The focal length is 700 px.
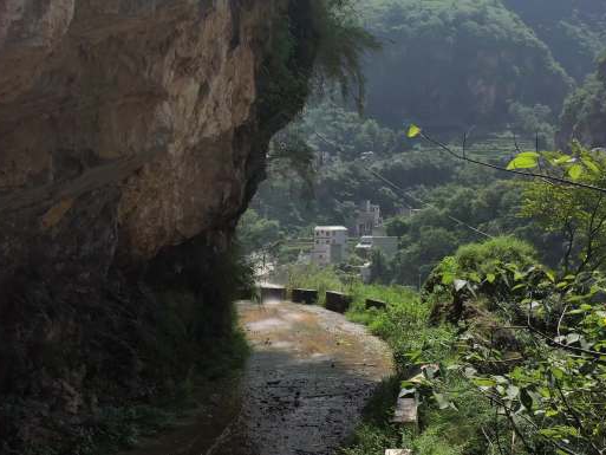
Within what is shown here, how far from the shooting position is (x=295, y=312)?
20.1m

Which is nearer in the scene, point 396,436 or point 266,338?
point 396,436

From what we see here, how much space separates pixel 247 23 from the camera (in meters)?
10.7

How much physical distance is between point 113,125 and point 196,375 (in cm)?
496

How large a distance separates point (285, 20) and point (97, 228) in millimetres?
5514

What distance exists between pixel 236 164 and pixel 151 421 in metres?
5.66

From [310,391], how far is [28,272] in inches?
189

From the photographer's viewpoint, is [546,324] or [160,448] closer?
[546,324]

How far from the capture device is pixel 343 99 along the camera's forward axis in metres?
17.2

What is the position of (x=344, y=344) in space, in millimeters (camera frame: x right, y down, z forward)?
(901, 2543, 15155)

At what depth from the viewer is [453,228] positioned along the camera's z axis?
45553 millimetres

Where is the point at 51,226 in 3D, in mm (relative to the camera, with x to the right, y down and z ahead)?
(-3012, -14, 8505)

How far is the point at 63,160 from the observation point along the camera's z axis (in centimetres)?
759

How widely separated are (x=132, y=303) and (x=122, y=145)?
3.59 meters

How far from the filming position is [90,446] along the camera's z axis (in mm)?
7657

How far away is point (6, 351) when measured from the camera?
7486mm

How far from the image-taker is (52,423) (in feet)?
24.6

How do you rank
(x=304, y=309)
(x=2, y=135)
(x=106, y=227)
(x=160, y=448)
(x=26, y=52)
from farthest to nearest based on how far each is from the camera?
(x=304, y=309) > (x=106, y=227) > (x=160, y=448) > (x=2, y=135) > (x=26, y=52)

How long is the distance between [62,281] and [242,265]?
6.22 m

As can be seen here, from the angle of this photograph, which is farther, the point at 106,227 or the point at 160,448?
the point at 106,227

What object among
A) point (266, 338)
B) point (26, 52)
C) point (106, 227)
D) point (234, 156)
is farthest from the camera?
point (266, 338)

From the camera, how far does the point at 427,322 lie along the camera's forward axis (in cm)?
1343

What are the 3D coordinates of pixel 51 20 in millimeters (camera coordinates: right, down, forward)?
(-1655, -1362, 4674)
